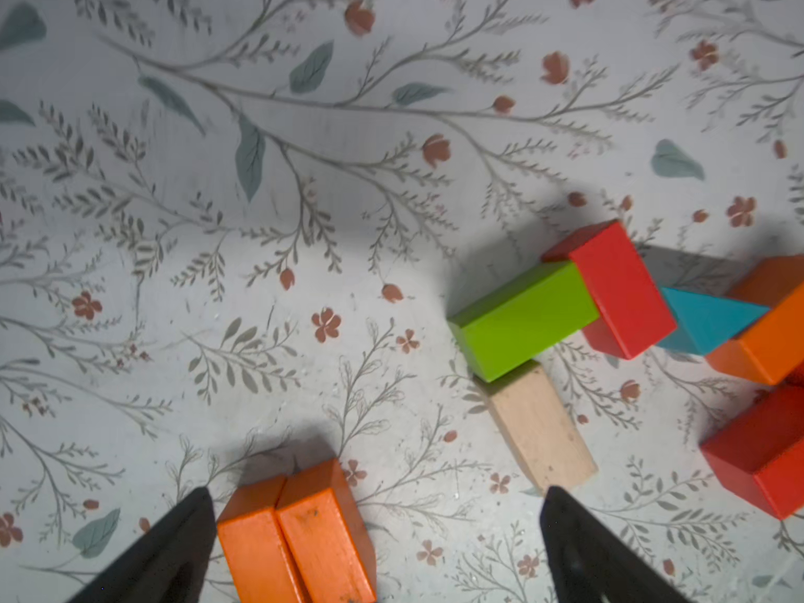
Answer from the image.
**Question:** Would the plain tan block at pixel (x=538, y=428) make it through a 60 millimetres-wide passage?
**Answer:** Yes

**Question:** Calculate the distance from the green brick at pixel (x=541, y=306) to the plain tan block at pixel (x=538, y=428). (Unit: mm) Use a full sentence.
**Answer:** The distance separating the green brick at pixel (x=541, y=306) and the plain tan block at pixel (x=538, y=428) is roughly 55 millimetres.

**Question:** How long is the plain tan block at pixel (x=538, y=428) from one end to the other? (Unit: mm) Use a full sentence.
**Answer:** Along its longest axis, the plain tan block at pixel (x=538, y=428) measures 61 millimetres.

